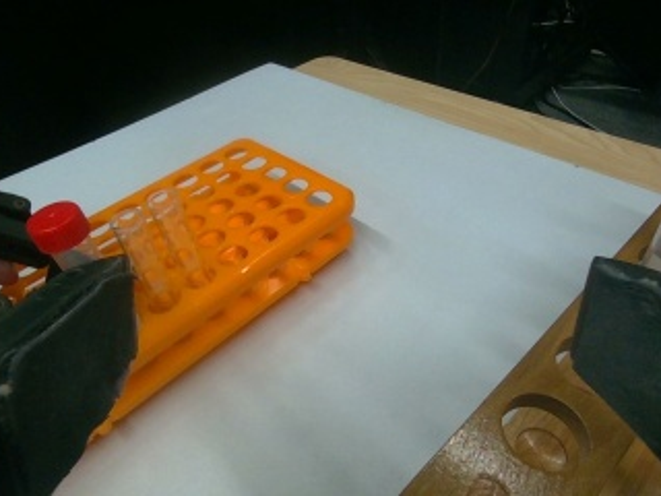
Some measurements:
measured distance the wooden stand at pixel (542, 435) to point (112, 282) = 12.4 cm
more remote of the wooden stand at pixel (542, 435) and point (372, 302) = Point (372, 302)
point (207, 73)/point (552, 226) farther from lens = Point (207, 73)
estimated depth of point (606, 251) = 29.6 cm
